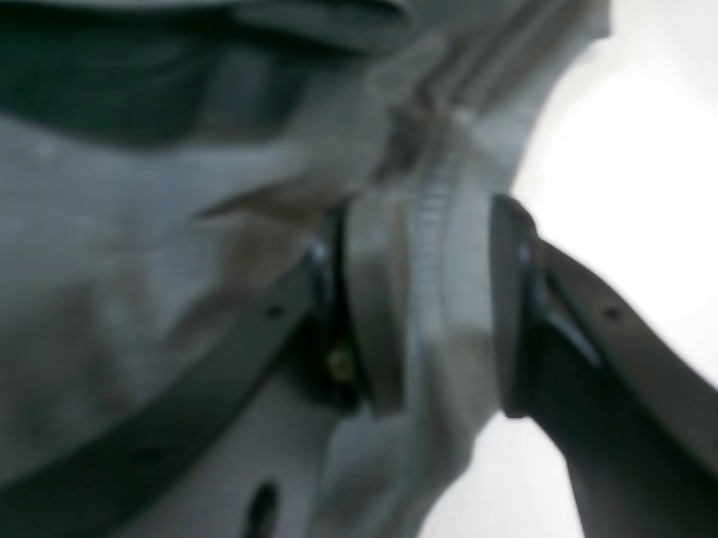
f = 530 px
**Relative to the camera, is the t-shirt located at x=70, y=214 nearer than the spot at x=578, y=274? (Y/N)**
N

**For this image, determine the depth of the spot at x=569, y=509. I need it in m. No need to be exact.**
0.14 metres

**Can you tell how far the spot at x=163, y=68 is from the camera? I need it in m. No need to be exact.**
0.15 metres

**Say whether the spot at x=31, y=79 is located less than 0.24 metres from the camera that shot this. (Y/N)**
Y

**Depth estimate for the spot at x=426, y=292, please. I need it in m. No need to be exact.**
0.13 metres

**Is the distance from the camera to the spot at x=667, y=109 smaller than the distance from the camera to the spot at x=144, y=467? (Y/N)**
N

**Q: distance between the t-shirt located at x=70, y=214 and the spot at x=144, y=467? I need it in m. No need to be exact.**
0.09 metres

